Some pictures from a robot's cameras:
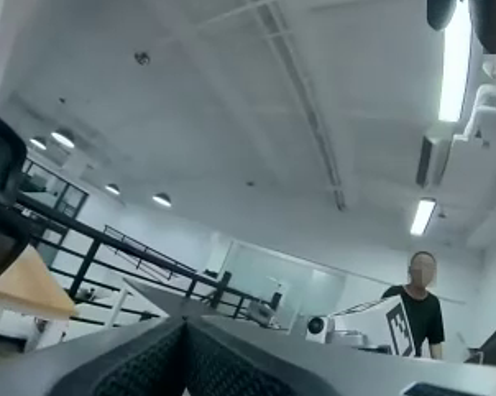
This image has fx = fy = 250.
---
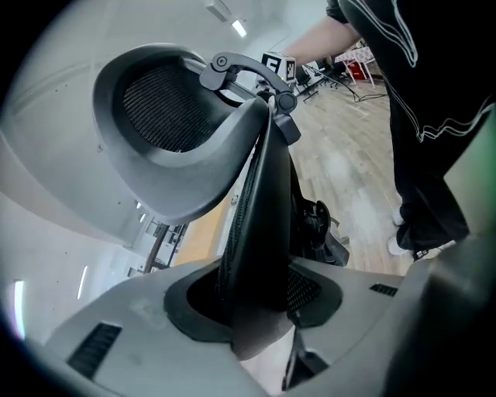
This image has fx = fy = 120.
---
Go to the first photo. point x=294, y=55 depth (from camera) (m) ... 2.38
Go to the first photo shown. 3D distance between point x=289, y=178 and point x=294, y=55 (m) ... 2.92
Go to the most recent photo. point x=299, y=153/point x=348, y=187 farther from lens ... point x=299, y=153
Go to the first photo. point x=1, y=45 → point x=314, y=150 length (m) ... 4.34
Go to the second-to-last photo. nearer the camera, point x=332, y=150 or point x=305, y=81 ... point x=305, y=81
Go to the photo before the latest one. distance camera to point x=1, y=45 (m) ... 1.44
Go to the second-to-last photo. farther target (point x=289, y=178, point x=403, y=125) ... point x=289, y=178
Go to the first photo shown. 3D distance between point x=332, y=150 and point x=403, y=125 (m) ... 1.11
